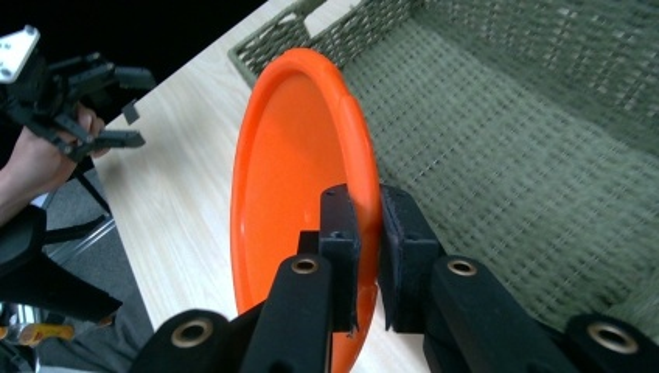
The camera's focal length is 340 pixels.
What's the distance to point 633,212 from the camera position, in millimeters? Format: JSON
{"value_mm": 279}
Point 487,89 vs point 639,20, which is nearer the lens? Format: JSON
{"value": "point 639,20"}
How far back from the lens is point 457,226, in millimeters? Format: JSON
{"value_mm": 315}
Guess how far point 72,67 is from the lens. Answer in millimeters. Format: JSON
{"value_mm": 385}
